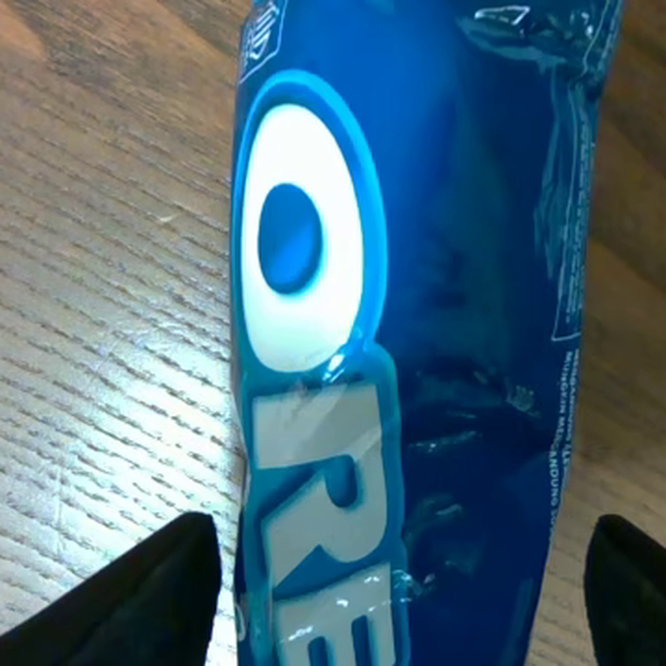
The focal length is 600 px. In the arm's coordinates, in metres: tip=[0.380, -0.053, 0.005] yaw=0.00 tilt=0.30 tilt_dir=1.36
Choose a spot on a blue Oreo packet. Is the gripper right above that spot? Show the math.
Blue Oreo packet: at (417, 113)
Where the gripper would land: (392, 546)
Gap right in the picture ≈ 0.000 m
Gap up in the picture ≈ 0.060 m
Picture right, in the arm's axes = (cos(yaw), sin(yaw)) = (cos(0.00), sin(0.00)) = (1.000, 0.000)
Picture up, in the arm's axes = (-sin(yaw), cos(yaw)) = (0.000, 1.000)
Move = gap right × picture right + gap up × picture up = 0.000 × (1.000, 0.000) + 0.060 × (0.000, 1.000) = (0.000, 0.060) m
Goal = tip + move = (0.380, -0.053) + (0.000, 0.060) = (0.380, 0.007) m
Length of the move = √(0.000² + 0.060²) = 0.060 m
Lined up (within 0.02 m)? 0.060 ≥ 0.02, so no
